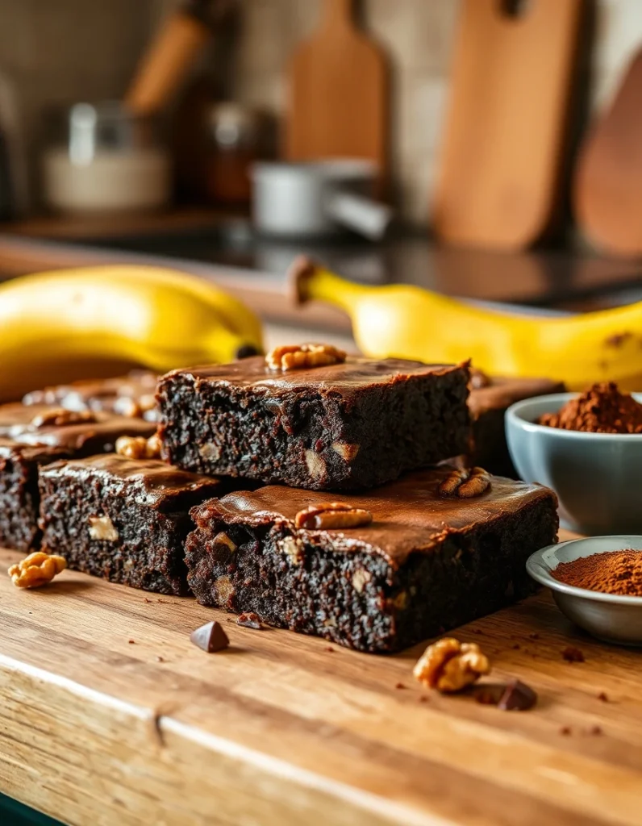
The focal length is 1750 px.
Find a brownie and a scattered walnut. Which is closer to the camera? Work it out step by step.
Brownie: at (373, 558), depth ≈ 46.8 cm
Scattered walnut: at (303, 356), depth ≈ 54.5 cm
Compare the depths: 46.8 < 54.5
Closer to the camera: brownie
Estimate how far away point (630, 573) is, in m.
0.474
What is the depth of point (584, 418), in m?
0.548
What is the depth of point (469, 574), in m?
0.490
